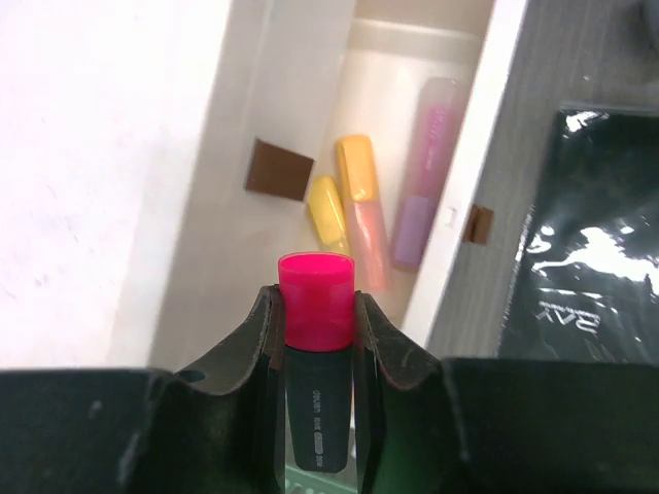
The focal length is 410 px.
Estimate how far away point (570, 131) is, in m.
0.304
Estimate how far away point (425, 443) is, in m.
0.050
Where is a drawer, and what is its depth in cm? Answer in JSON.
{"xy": [314, 72], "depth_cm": 17.5}
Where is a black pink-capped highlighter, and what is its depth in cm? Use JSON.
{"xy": [316, 282], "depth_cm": 12.3}
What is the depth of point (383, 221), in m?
0.264
